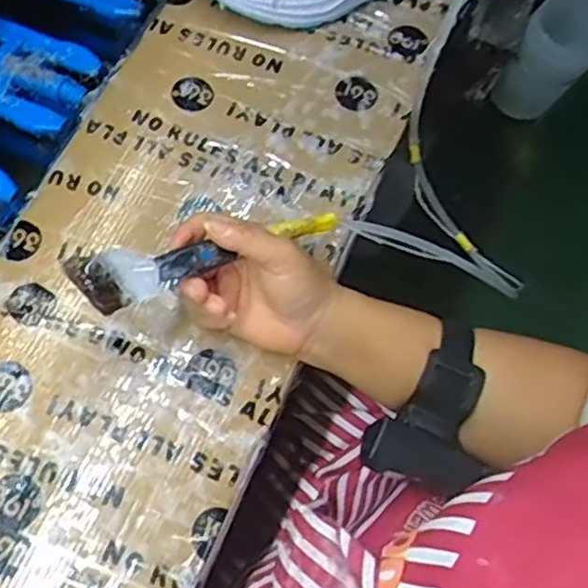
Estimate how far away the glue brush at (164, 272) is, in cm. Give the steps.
Edges: (75, 286), (338, 227)
Actual span across the line of sight ≈ 17.1 cm
Span in the image = √((338 - 75)² + (286 - 227)²) = 270 px
Focal length ≈ 700 px
Distance from the camera = focal length × actual span / span in the image = 700 × 17.1 / 270 = 44.3 cm
